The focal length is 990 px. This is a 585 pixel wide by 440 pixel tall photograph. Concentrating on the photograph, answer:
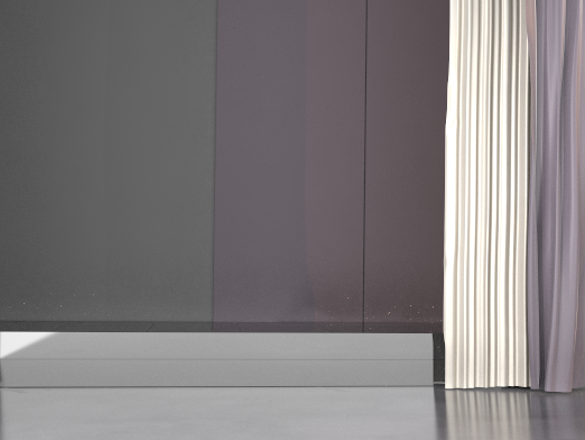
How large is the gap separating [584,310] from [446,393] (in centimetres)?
91

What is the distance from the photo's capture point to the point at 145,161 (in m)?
6.53

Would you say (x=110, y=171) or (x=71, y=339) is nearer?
(x=71, y=339)

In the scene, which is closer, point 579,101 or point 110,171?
point 579,101

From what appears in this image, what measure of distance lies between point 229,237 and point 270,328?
88 cm

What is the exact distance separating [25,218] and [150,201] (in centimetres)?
80

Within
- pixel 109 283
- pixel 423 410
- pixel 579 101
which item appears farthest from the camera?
pixel 109 283

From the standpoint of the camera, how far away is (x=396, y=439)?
152 inches

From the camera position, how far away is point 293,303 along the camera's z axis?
656 centimetres

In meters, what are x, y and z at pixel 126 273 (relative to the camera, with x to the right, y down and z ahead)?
(-1.08, 0.35, 6.49)

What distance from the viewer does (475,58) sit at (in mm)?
5546

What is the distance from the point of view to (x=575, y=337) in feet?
17.5

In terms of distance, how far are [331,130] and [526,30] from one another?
1567mm

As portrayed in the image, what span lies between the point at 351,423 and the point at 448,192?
1757mm

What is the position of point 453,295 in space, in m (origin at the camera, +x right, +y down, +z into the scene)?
(0.89, 0.42, 5.48)

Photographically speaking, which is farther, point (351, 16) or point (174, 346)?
point (351, 16)

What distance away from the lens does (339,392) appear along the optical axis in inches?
208

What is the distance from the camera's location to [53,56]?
6509 mm

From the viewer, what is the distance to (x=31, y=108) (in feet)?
21.3

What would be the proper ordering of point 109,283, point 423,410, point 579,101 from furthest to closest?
1. point 109,283
2. point 579,101
3. point 423,410

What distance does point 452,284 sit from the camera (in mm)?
5479

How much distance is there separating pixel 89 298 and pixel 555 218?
9.85ft

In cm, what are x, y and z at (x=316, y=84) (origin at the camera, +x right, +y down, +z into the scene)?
(16, -90, 664)
